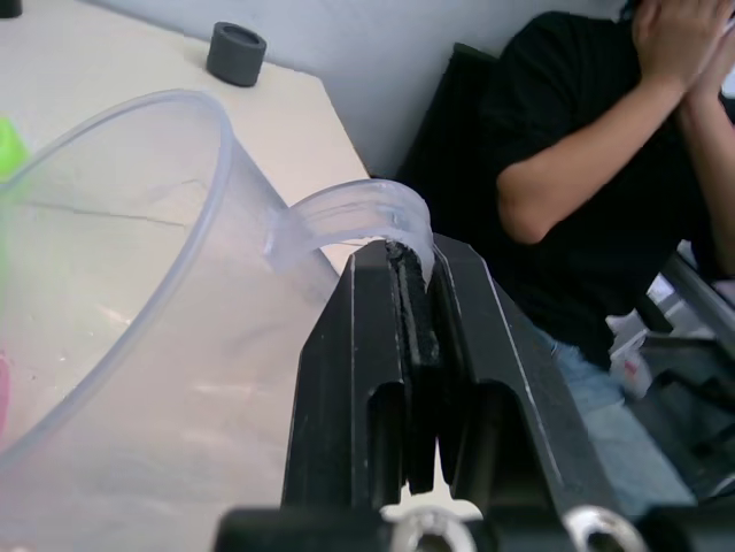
**Question:** Please verify whether the lens is less than 1000 mm from the point at [582, 320]. Answer in JSON.
**Answer:** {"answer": true}

**Question:** how much behind the point at [364, 297] is the point at [642, 106]
Report lengths in mm. Answer in JSON.
**Answer:** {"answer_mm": 499}

**Question:** How do the point at [240, 25] and the point at [603, 303] compare, which is closer to the camera? Answer in JSON.
**Answer:** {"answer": "point at [240, 25]"}

**Question:** Let me know whether the point at [442, 252] is farther from the camera than 160 mm. Answer in JSON.
**Answer:** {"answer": false}

**Question:** If I'm looking through this camera, how far away is the point at [250, 89]? Report lengths in mm. Answer in JSON.
**Answer:** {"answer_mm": 547}

